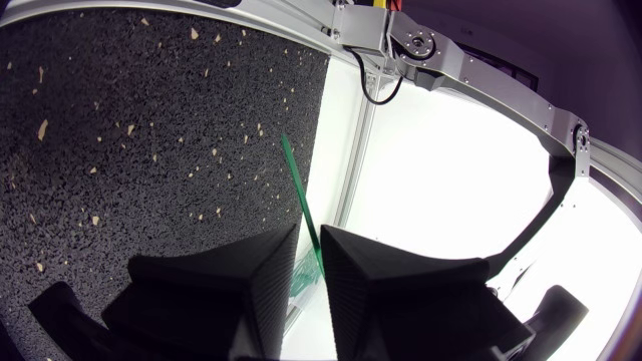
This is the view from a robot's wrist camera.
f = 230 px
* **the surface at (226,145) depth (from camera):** 0.180 m
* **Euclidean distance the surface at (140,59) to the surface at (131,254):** 0.124 m
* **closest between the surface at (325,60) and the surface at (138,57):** the surface at (138,57)
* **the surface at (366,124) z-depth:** 0.665 m
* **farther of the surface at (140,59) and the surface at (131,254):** the surface at (131,254)
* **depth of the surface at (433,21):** 1.928 m
